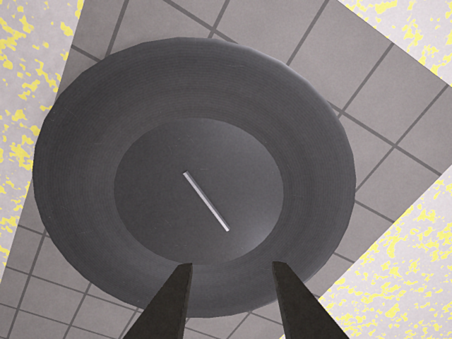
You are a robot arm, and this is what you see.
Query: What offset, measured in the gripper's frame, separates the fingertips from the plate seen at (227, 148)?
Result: 0.2 cm to the left, 1.0 cm up and 11.9 cm forward in the hand's frame.
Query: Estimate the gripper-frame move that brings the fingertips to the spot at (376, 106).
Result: About 11.4 cm to the right, 4.3 cm up and 12.6 cm forward.
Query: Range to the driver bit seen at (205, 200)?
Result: Approximately 22.4 cm.
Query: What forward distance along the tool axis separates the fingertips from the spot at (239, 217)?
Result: About 12.1 cm, forward only.
